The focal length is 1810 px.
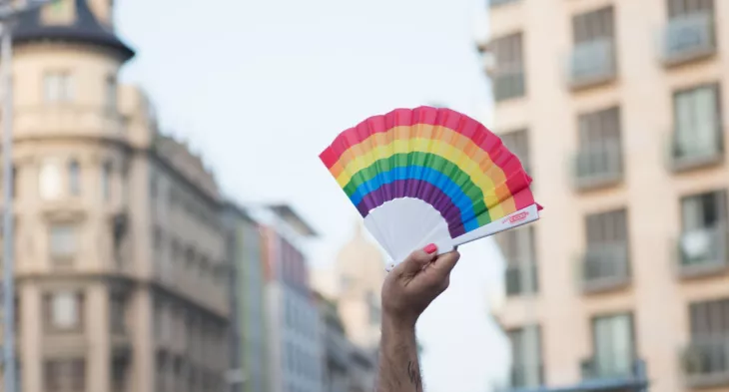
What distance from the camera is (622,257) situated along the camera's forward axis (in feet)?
154

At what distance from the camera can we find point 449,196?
4.88 m

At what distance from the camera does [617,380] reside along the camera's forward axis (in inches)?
840

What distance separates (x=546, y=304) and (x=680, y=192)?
16.9 ft

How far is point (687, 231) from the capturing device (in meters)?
45.8

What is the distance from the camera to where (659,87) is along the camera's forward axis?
4666 cm

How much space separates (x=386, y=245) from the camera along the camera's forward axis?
193 inches

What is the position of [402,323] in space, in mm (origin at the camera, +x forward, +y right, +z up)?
(4695, 100, -331)

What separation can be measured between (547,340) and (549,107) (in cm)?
639

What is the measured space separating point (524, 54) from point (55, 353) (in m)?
34.4

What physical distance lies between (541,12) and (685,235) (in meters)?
8.09

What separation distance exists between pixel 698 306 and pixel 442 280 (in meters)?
41.2

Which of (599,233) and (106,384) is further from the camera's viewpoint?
(106,384)

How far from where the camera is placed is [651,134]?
4697 cm

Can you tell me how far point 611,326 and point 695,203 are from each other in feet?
12.7

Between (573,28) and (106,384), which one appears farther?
(106,384)

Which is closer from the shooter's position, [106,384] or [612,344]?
[612,344]

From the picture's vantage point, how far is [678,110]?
4634 cm

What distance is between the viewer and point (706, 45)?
4534cm

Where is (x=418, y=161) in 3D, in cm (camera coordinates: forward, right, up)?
(491, 15, 9)

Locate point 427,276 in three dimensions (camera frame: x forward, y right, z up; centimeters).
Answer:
(462, 16, -21)
